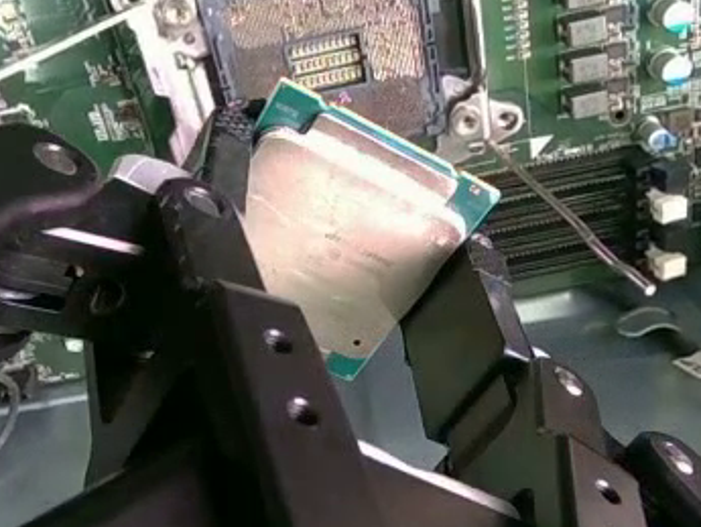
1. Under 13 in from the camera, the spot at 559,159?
Yes.
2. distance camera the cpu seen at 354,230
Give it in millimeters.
Depth: 150 mm.
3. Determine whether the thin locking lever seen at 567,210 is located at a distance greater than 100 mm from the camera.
Yes.
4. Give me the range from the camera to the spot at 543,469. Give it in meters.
0.104 m or so.
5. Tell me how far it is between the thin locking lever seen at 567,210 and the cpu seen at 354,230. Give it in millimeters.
Roughly 118 mm in a straight line.
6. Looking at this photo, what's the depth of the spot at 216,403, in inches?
Roughly 3.2 in.
